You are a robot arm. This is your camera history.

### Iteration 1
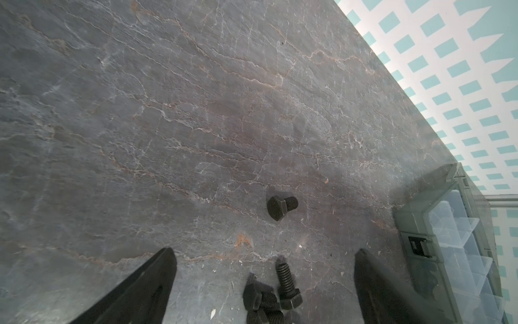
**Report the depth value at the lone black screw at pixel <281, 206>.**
About 184 mm

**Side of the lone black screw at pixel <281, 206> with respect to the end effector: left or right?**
Right

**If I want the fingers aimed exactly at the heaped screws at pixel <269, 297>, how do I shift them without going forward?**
8 mm to the right, 100 mm down


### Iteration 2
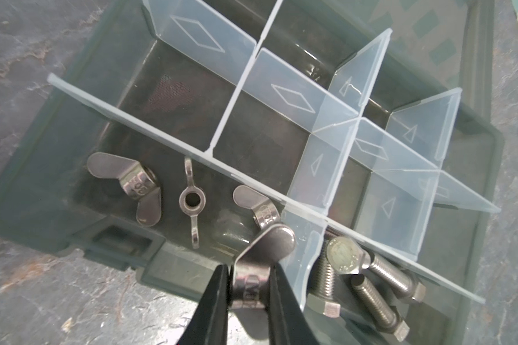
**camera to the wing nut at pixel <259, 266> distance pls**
About 84 mm


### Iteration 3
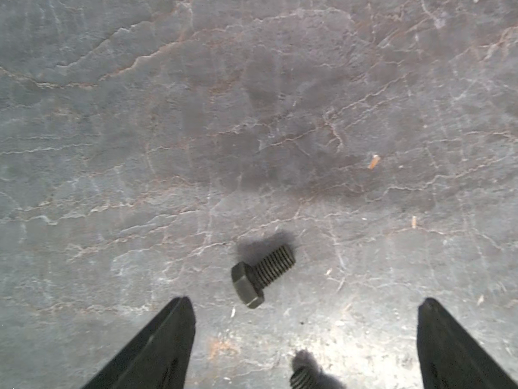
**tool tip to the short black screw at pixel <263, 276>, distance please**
About 68 mm


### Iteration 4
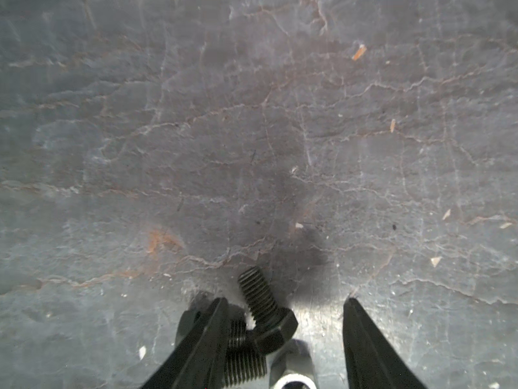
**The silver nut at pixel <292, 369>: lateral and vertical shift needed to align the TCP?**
6 mm to the right, 38 mm down

